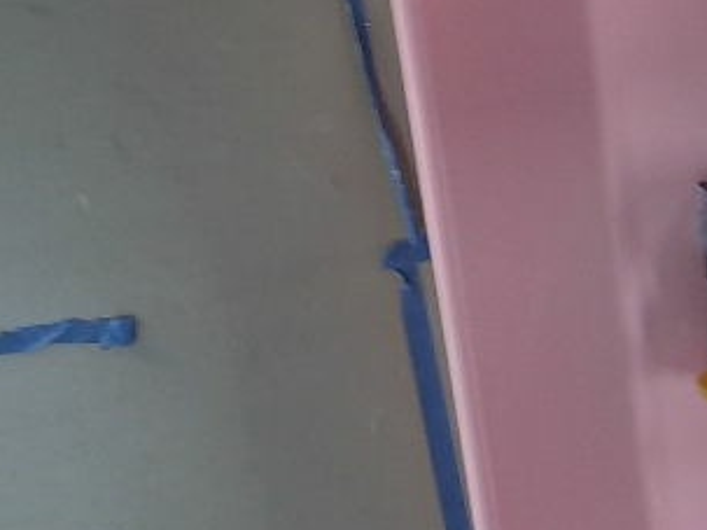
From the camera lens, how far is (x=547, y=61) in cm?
38.1

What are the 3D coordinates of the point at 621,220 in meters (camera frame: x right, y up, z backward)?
(0.099, 0.016, -0.397)

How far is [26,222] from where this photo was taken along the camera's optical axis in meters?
0.399

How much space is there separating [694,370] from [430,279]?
10.6 cm

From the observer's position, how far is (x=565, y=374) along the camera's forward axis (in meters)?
0.413

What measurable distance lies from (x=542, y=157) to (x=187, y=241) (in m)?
0.133

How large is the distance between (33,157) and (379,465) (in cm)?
17.4

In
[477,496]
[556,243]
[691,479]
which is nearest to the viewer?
[477,496]

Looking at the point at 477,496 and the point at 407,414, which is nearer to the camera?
the point at 477,496

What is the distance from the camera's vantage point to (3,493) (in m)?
0.429

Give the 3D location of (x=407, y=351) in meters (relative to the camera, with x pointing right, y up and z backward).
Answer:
(0.020, -0.032, -0.413)

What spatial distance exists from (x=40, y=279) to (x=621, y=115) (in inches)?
8.70

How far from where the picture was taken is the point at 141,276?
1.328 ft

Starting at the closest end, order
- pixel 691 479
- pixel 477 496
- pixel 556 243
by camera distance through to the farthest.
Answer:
pixel 477 496
pixel 556 243
pixel 691 479

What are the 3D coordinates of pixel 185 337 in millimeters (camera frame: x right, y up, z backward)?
(-63, -27, -411)

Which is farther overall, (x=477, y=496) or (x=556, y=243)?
(x=556, y=243)

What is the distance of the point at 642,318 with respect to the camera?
407 millimetres

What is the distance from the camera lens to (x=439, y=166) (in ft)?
1.277

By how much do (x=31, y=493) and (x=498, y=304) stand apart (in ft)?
0.634

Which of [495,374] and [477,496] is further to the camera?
[495,374]

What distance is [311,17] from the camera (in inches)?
14.91

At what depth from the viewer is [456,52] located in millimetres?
380

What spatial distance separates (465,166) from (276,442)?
5.06 inches
